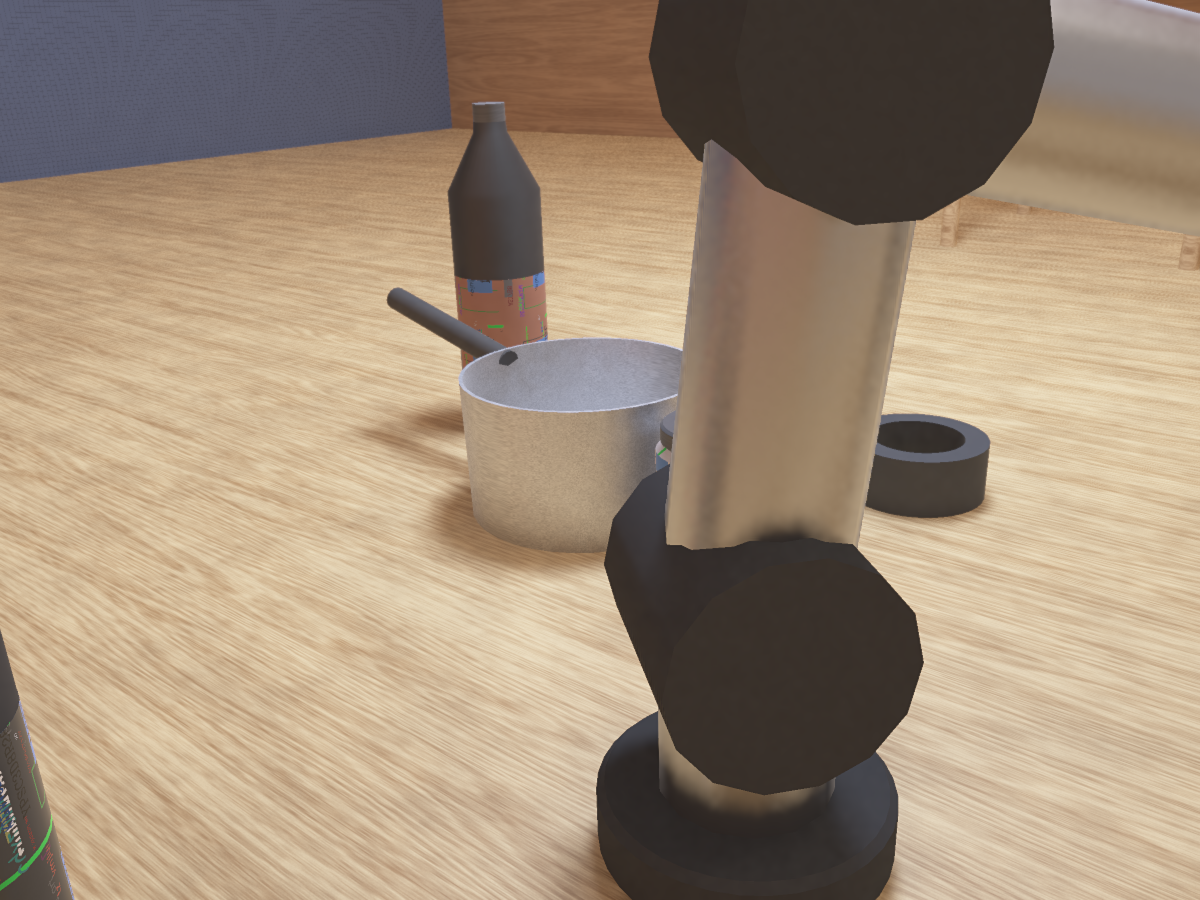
- Does the pot near (555, 454) fall at a range of less than 500 mm from the camera? Yes or no?
- No.
- Report the depth value at the bottle near (497, 236). Use a full sentence.
- From the viewpoint of this photo, the bottle near (497, 236) is 987 mm away.
- What's the difference between how far point (553, 483) is and how far point (881, 391) is from the camera? Use a full sentence.
- From the viewpoint, point (553, 483) is farther than point (881, 391) by approximately 371 mm.
- How far off is point (245, 751) from whoever took this picture? Use a full sentence.
- Looking through the camera, point (245, 751) is about 601 mm away.
